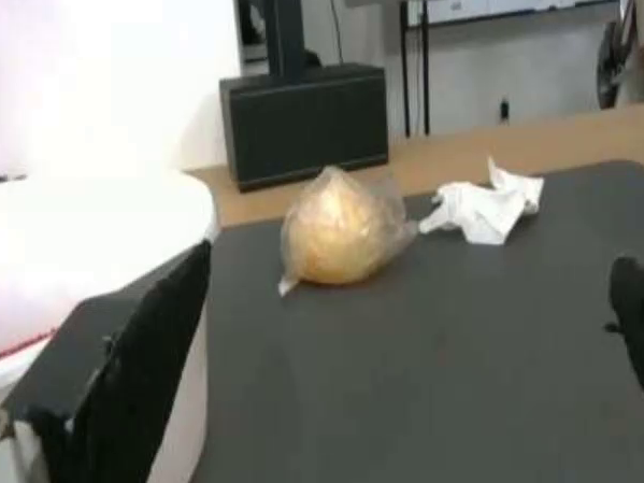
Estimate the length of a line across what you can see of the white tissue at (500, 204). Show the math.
True span ~ 9.3 cm
Endpoints: (436, 192), (536, 212)
Span in the image = sqrt((536 - 436)**2 + (212 - 192)**2) = 102 px
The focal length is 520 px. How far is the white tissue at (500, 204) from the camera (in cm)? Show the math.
Distance from the camera = focal length * true span / span in the image = 520 * 9.3 / 102 = 47.4 cm
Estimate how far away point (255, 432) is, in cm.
27.4
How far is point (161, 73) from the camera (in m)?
0.741
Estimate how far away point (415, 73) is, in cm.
284.7
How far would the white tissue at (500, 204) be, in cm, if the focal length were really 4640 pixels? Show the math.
Distance from the camera = focal length * true span / span in the image = 4640 * 9.3 / 102 = 423.1 cm
